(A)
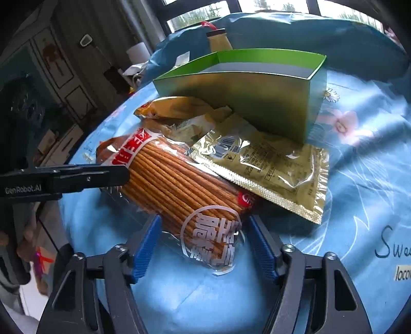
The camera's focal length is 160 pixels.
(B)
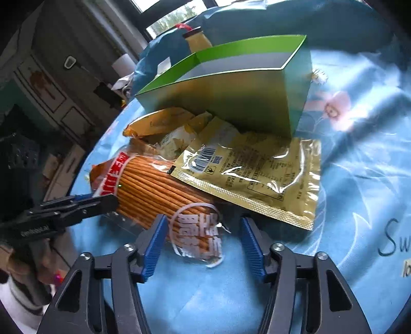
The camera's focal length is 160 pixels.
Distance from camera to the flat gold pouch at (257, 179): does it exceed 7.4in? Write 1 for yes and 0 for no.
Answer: 0
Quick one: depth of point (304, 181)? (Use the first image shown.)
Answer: The z-distance from the camera to point (304, 181) is 4.3in.
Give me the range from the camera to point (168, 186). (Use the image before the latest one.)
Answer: From the lens, point (168, 186) is about 4.7in away.
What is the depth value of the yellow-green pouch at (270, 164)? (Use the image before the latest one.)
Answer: The distance between the lens and the yellow-green pouch at (270, 164) is 4.8in.
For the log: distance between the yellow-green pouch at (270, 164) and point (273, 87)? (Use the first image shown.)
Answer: Taking depth into account, the yellow-green pouch at (270, 164) and point (273, 87) are 2.9in apart.
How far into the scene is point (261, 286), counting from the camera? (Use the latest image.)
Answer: Along the camera's viewing axis, point (261, 286) is 3.1in out.
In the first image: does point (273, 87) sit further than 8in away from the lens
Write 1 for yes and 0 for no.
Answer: 0
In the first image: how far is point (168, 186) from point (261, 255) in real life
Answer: The 3D distance between point (261, 255) and point (168, 186) comes to 3.2in.
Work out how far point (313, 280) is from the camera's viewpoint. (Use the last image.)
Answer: Point (313, 280) sits 2.0in from the camera.
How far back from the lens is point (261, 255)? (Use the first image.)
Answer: The depth of point (261, 255) is 3.2in.
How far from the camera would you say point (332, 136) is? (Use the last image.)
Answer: Point (332, 136) has a depth from the camera of 4.3in.
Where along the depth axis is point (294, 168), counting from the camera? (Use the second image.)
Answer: The camera is separated from point (294, 168) by 4.4in.
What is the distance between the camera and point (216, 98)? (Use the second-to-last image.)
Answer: From the look of it, point (216, 98) is 7.2in from the camera.
